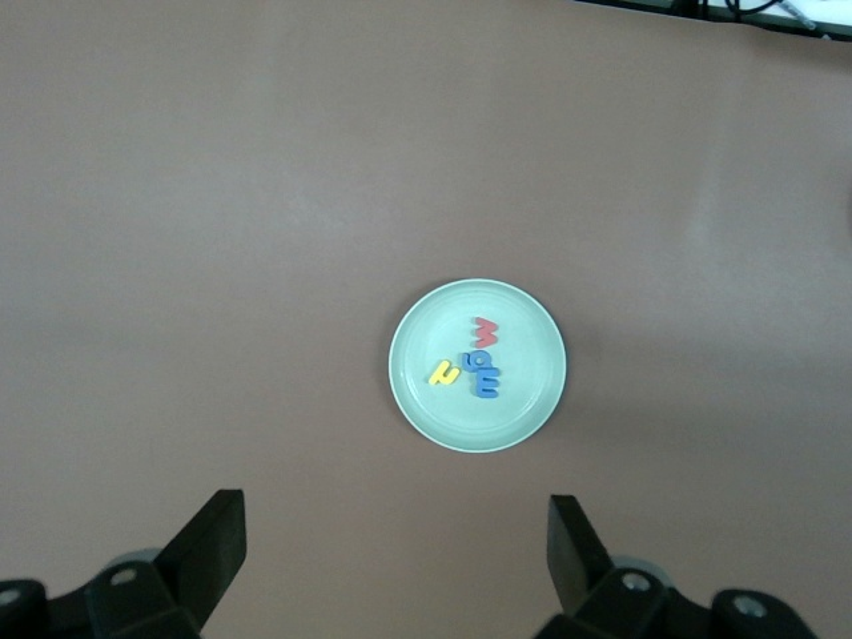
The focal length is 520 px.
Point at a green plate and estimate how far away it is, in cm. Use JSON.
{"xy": [462, 420], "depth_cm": 61.1}
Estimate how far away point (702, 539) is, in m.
0.626
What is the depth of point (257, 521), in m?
0.636
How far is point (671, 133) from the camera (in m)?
0.579
